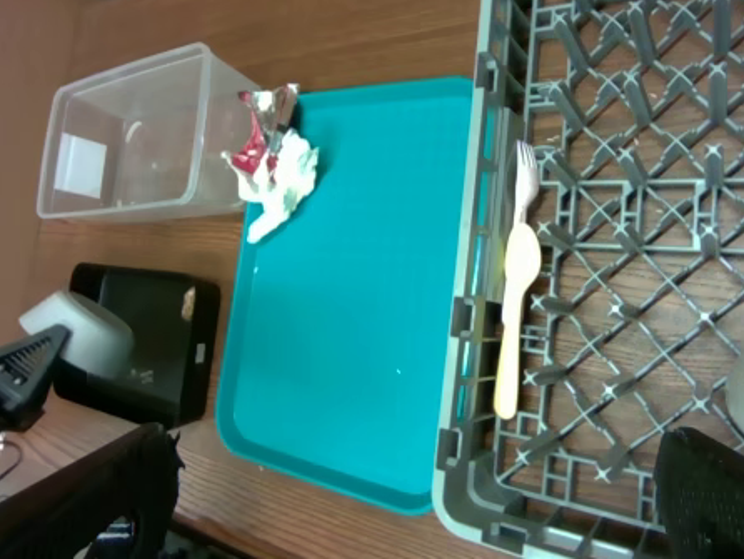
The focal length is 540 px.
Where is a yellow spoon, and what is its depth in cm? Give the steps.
Pixel: (522, 247)
Edges: (508, 418), (526, 224)
Span in the image = sqrt((526 - 508)**2 + (418 - 224)**2) = 195 px
True span ~ 15.5 cm
Distance from the camera = focal length * true span / span in the image = 540 * 15.5 / 195 = 42.9 cm
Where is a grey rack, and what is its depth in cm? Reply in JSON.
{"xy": [656, 59], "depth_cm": 43.2}
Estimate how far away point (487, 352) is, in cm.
43.2
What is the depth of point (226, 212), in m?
0.66
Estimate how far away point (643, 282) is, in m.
0.42
